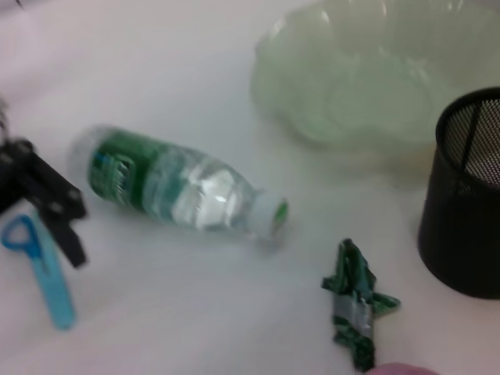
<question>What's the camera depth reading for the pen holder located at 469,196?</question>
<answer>~24 centimetres</answer>
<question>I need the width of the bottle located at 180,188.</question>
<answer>~6 centimetres</answer>
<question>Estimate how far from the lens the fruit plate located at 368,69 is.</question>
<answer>~46 centimetres</answer>
